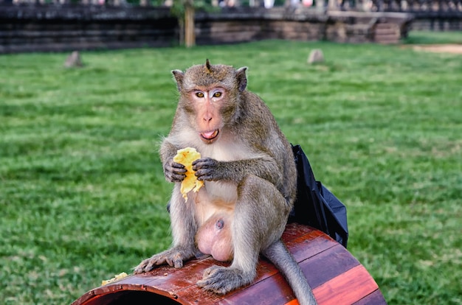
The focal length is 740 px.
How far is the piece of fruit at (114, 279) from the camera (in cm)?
357.5
